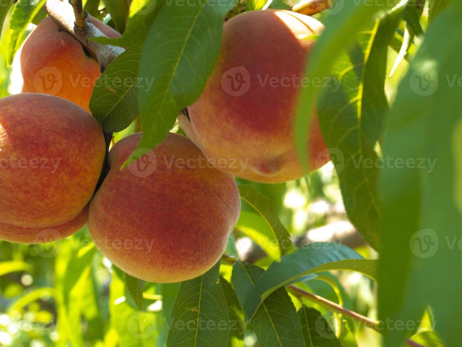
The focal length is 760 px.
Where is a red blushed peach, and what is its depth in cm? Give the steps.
Position in the image: (258, 97)
Edge pixels: (245, 177), (271, 10)
Span in the image = √((271 - 245)² + (177 - 10)²) = 169 px
Actual span ≈ 7.2 cm
Distance = focal length × actual span / span in the image = 760 × 7.2 / 169 = 32.4 cm
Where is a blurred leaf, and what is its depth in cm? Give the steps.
Position in the image: (358, 123)
Edge pixels: (362, 235), (377, 21)
Span in the image = √((377 - 362)² + (235 - 21)²) = 215 px
Actual span ≈ 8.8 cm
Distance = focal length × actual span / span in the image = 760 × 8.8 / 215 = 31.1 cm
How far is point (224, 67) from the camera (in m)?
0.320
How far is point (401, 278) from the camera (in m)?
0.220
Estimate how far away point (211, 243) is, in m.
0.392
